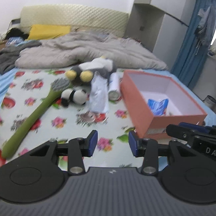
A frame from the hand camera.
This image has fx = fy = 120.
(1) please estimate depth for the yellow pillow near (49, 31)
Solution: 1.365 m
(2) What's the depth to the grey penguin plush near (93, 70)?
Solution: 0.556 m
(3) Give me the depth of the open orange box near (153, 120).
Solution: 0.353 m
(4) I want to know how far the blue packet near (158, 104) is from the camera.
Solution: 0.512 m
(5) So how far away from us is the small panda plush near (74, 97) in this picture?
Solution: 0.477 m
